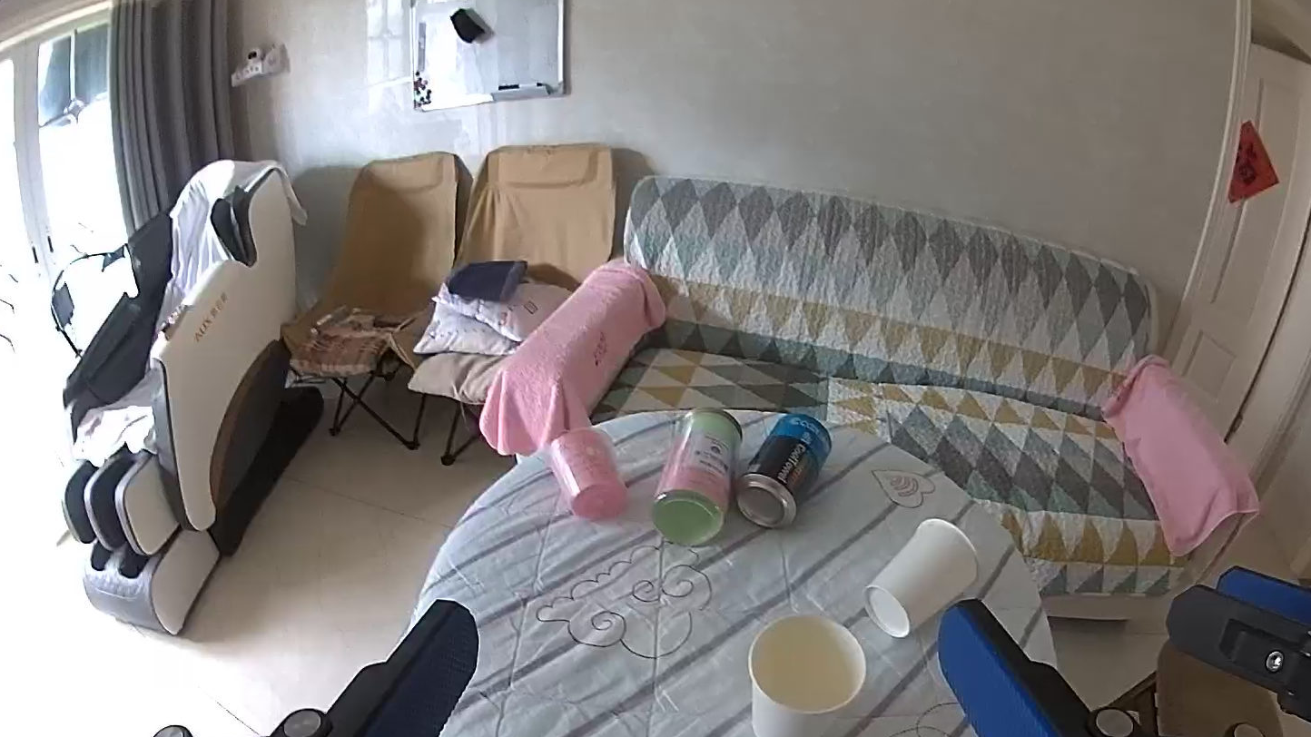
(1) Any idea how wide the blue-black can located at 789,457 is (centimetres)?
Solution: That'd be about 6.0 centimetres.
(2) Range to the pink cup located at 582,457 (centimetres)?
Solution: 51.6 centimetres or so.
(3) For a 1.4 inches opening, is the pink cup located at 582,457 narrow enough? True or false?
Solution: false
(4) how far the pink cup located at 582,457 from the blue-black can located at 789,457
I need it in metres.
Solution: That's roughly 0.195 metres.
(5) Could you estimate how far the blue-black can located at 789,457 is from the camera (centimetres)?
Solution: Close to 52.7 centimetres.
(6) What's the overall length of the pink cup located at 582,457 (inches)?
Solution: It's 3.5 inches long.
